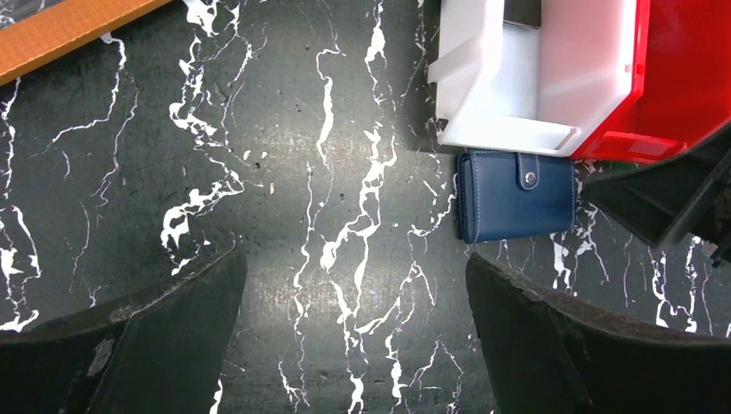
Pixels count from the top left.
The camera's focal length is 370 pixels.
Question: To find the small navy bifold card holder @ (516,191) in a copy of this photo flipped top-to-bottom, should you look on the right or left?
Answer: right

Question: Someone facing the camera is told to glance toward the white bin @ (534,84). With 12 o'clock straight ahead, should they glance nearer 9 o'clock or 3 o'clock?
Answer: 9 o'clock

